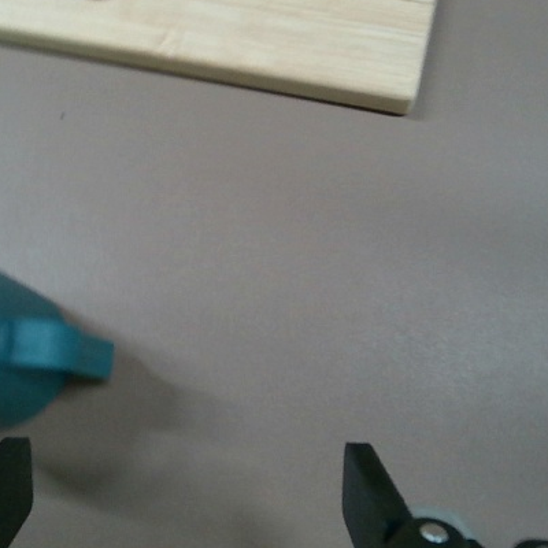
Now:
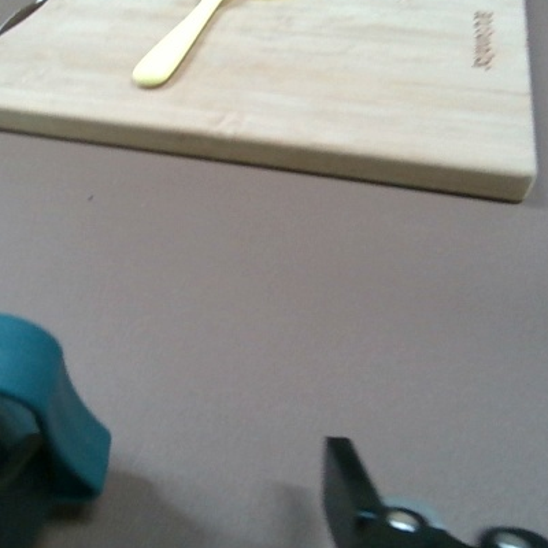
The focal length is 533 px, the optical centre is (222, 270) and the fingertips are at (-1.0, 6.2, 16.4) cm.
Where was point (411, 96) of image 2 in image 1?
[330, 6]
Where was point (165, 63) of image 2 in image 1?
out of view
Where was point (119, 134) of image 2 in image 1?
[76, 50]
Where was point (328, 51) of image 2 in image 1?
out of view
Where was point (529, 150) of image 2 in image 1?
[415, 72]
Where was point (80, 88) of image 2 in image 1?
out of view
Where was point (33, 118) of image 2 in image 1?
out of view
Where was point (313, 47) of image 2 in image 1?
out of view
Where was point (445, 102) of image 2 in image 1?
[359, 13]
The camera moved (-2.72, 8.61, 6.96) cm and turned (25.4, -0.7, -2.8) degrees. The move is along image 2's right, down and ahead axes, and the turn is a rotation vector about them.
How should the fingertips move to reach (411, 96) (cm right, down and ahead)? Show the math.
In image 1: (330, 6)
Lens distortion: small
With the camera's turn undone = (330, 6) rotated by (-25.4, 0.7, 2.8) degrees = (332, 266)
Disparity in y = 266 − 96 = 170 px
Pixels from centre = 266 − 270 = -4 px
Depth = (focal length × move down − pixels from centre × move ahead) ÷ disparity = (533 × 8.61 − (-4) × 6.96) ÷ 170 = (4589.13 − (-27.84)) ÷ 170 = 4616.97 ÷ 170 = 27.2 cm
Right of the camera ≈ 9.8 cm
Down from the camera ≈ -8.9 cm
Offset = (right, down, depth) − fingertips = (9.8, -8.9, 27.2) − (-1.0, 6.2, 16.4) = (10.8, -15.1, 10.8) cm
Would the fingertips close on that exact spot? no
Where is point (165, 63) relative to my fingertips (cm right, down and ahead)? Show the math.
In image 1: out of view, so can't triangulate
Depth ≈ 30.3 cm
Right of the camera = (x − centre x) × depth ÷ focal length = (165 − 222) × 30.3 ÷ 533 = -3.2 cm
Down from the camera = (y − centre y) × depth ÷ focal length = (63 − 270) × 30.3 ÷ 533 = -11.8 cm
Offset = (right, down, depth) − fingertips = (-3.2, -11.8, 30.3) − (-1.0, 6.2, 16.4) = (-2.2, -18.0, 13.9) cm
Would the fingertips close on that exact spot? no
